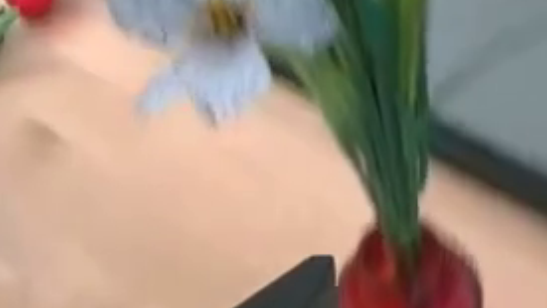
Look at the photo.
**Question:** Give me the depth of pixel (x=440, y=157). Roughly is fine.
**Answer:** 39 cm.

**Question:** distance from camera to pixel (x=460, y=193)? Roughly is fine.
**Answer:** 37 cm.

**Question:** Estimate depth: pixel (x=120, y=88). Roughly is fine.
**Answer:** 47 cm.

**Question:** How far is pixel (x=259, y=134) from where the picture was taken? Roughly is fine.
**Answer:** 42 cm.

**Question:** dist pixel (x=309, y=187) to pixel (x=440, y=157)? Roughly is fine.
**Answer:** 8 cm.

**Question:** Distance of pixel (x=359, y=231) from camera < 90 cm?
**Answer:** Yes.

